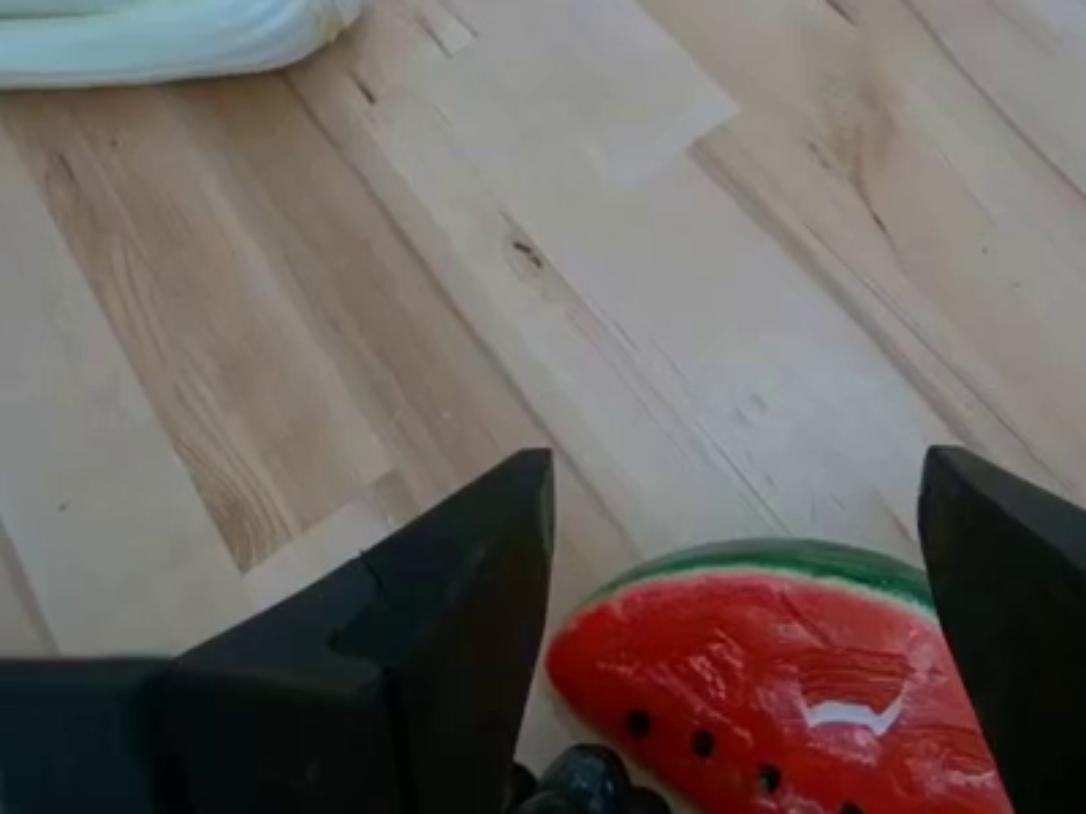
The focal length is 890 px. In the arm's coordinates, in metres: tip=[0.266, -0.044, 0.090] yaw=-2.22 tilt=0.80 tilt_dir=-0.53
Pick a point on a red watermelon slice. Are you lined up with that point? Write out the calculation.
Red watermelon slice: at (753, 666)
Where the gripper would land, going straight down: (758, 574)
Error right in the picture ~ -0.002 m
Error up in the picture ~ -0.015 m
Picture right, in the arm's axes = (cos(yaw), sin(yaw)) = (cos(-2.22), sin(-2.22)) = (-0.605, -0.797)
Picture up, in the arm's axes = (-sin(yaw), cos(yaw)) = (0.797, -0.605)
Move = error right * picture right + error up * picture up = -0.002 * (-0.605, -0.797) + (-0.015) * (0.797, -0.605) = (-0.011, 0.011) m
Goal = tip + move = (0.266, -0.044) + (-0.011, 0.011) = (0.255, -0.033) m
Distance to move = sqrt((-0.011)**2 + 0.011**2) = 0.016 m
Lined up (within 0.02 m)? 0.016 < 0.02, so yes
